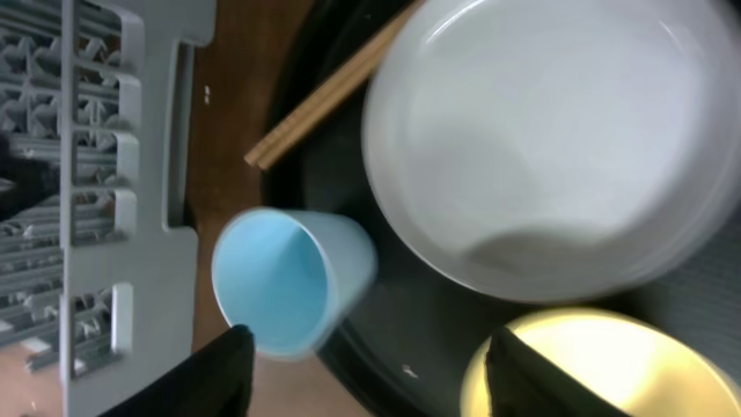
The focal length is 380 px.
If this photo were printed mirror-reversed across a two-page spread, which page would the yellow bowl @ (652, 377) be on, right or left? left
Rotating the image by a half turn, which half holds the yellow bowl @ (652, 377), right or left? left
